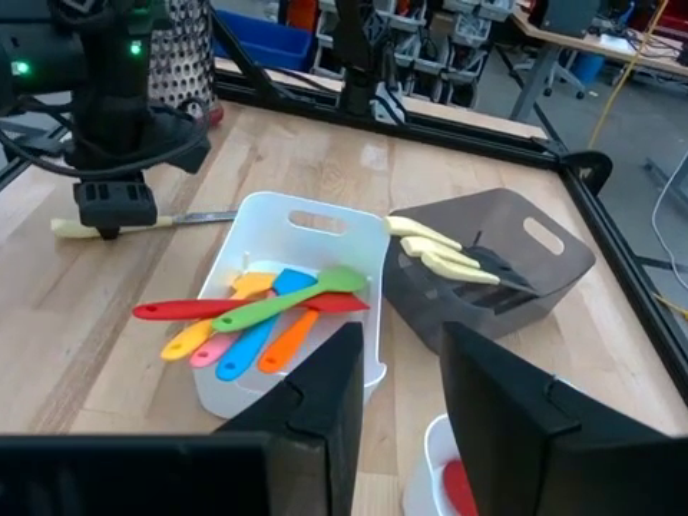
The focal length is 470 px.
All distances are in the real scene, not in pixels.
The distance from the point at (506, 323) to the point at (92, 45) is 40.3 cm.
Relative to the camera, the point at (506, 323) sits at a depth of 43.1 cm.
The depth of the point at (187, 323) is 40.1 cm.
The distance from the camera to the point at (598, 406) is 6.3 cm.
